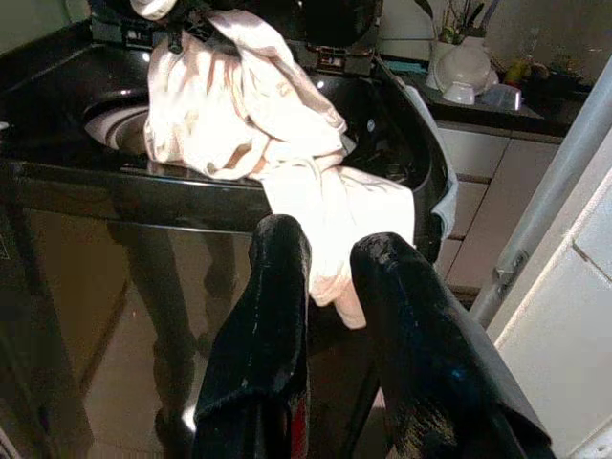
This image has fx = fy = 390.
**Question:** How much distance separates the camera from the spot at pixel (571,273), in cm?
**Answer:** around 30.3 cm

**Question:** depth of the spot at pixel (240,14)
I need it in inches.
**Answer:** around 15.6 in

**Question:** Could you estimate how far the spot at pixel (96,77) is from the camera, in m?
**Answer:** around 0.624 m

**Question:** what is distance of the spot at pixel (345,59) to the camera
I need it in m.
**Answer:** around 0.654 m

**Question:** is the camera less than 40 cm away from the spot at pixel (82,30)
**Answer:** no

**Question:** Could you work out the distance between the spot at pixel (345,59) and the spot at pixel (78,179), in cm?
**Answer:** around 46.8 cm

